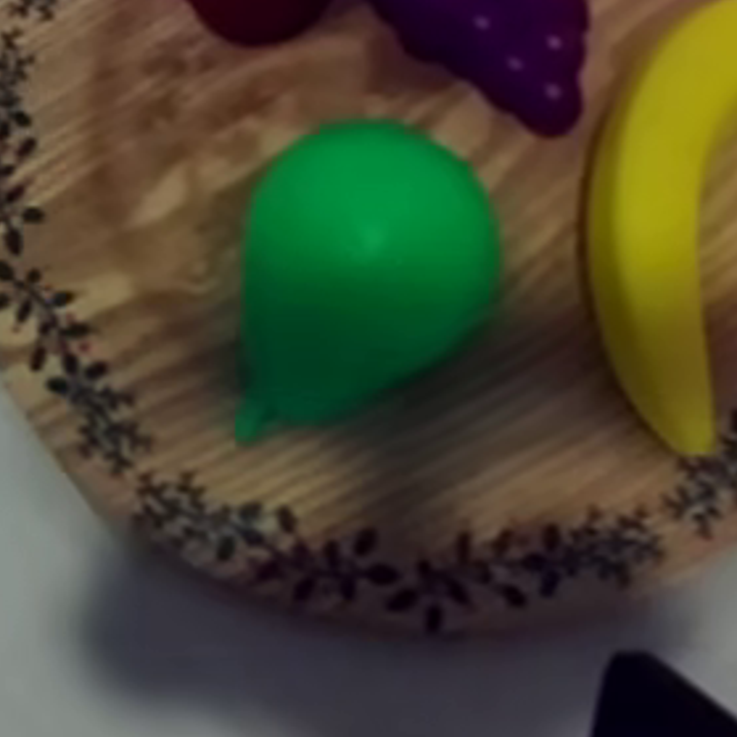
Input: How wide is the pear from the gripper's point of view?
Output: 6.2 centimetres
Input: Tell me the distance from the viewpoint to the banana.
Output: 24.4 centimetres
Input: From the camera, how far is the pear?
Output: 23.4 centimetres
